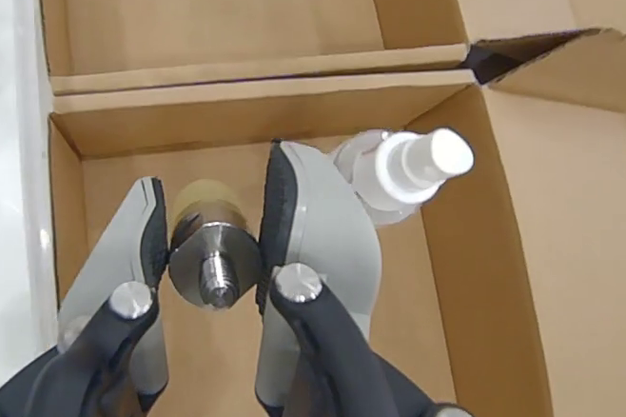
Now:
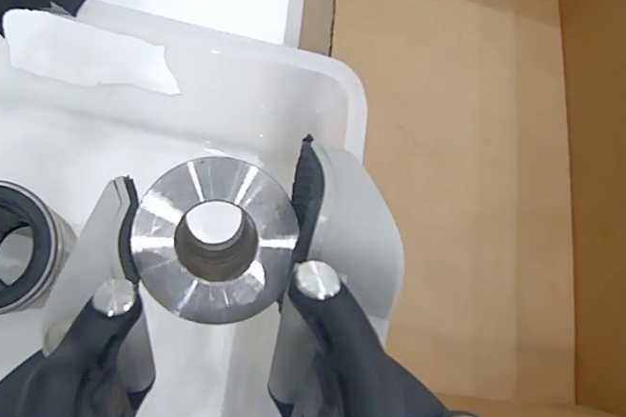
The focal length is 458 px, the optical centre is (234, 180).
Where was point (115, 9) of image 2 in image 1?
out of view
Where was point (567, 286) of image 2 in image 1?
out of view
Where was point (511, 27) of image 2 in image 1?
out of view
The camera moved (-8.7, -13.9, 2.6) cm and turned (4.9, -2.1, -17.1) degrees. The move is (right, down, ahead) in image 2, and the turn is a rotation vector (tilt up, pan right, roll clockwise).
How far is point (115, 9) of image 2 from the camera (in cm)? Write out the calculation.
In image 1: out of view, so can't triangulate
Estimated depth ≈ 17.1 cm
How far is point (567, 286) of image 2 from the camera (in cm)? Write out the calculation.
In image 1: out of view, so can't triangulate
Estimated depth ≈ 28.6 cm
